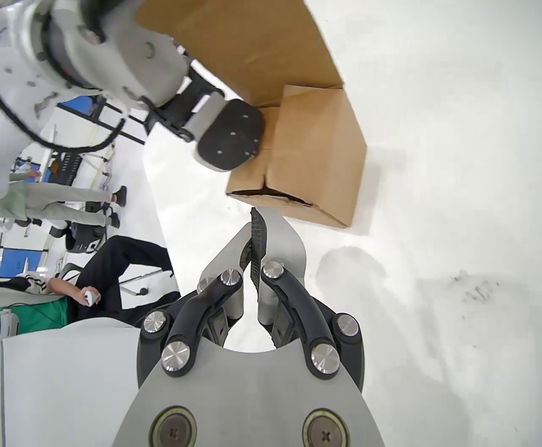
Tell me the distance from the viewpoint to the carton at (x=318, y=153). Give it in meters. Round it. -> Approximately 0.13 m.
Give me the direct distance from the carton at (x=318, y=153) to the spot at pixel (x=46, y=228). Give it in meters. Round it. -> Approximately 3.41 m.
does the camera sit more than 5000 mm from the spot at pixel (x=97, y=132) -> No.
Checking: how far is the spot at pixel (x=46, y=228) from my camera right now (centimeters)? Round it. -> Approximately 232 cm.
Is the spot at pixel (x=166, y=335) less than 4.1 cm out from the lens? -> No.
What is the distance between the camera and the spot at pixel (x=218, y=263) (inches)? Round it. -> Approximately 4 in.
